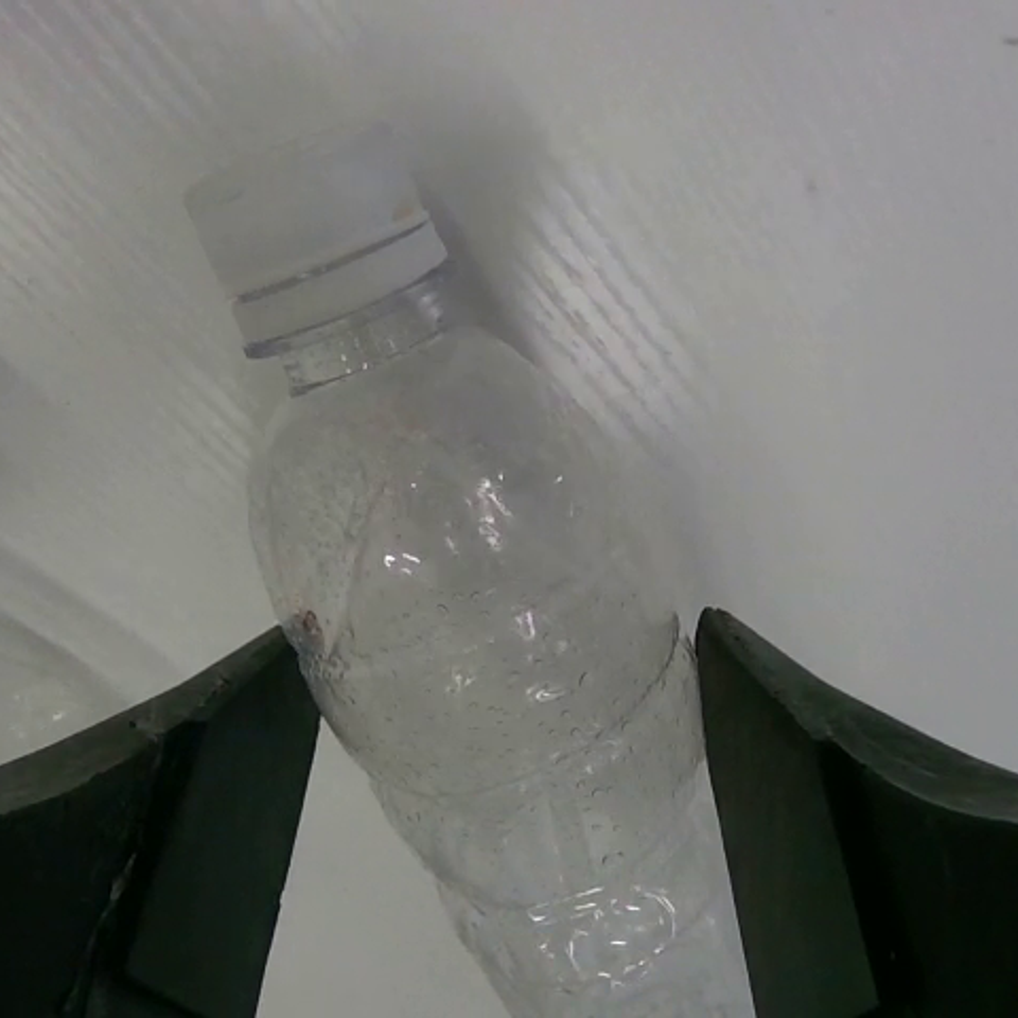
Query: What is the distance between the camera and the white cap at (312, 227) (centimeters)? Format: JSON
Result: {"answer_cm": 15.7}
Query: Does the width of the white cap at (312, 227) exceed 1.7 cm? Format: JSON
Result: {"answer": true}
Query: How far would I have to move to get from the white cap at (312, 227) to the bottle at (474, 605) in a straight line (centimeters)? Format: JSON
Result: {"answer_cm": 7.8}
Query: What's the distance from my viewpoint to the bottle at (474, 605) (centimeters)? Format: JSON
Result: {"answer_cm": 14.1}
